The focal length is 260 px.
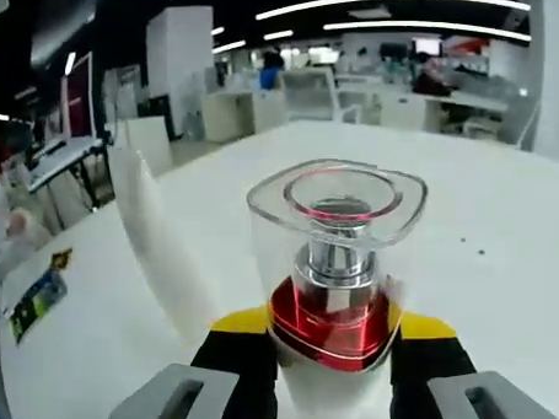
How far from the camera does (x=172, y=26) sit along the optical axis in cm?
322.2

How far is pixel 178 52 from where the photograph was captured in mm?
3464

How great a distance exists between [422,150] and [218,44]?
195.54 inches

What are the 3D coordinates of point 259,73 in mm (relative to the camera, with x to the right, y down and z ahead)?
(-298, -1610, 2816)

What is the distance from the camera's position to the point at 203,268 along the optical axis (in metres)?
0.317

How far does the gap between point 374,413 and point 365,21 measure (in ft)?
15.739

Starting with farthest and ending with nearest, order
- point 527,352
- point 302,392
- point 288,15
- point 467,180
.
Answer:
point 288,15 → point 467,180 → point 527,352 → point 302,392

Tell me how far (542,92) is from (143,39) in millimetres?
5669

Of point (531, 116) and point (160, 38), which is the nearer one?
point (531, 116)

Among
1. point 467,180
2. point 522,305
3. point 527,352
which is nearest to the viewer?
point 527,352

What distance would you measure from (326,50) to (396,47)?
1230mm

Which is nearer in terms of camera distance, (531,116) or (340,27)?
(531,116)

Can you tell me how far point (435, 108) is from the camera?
1.888 meters

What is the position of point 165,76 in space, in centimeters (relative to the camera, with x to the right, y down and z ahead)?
(-195.9, -204.6, 353.6)

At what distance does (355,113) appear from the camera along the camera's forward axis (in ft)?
6.029

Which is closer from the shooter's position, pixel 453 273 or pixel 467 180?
pixel 453 273

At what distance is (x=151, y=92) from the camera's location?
3.794 metres

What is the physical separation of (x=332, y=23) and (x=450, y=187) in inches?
178.22

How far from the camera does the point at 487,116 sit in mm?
1932

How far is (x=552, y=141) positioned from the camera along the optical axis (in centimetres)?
128.6

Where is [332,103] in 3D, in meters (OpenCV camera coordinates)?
(0.350, -0.738, 1.683)

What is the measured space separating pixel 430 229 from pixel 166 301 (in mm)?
327

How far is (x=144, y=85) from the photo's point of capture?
378.8cm
